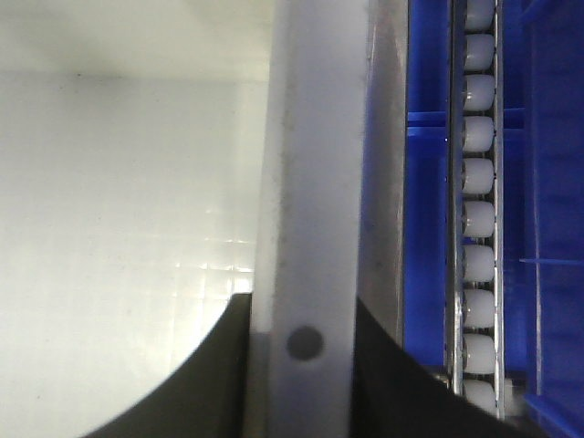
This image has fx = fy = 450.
Q: Does the point at x=290, y=299 appear closer to the camera than the point at x=24, y=124 in this picture? Write 1 for yes and 0 for no.
A: 1
Q: Does the point at x=86, y=129 appear closer to the camera than the point at x=146, y=400 in this picture? Write 1 for yes and 0 for no.
A: 0
Q: Does the point at x=76, y=149 appear closer to the camera than the point at x=386, y=140 in this picture? Write 1 for yes and 0 for no.
A: 1
Q: I want to know how far the point at x=396, y=142 is from the camera. (Unit: cm) Number only.
A: 35.6
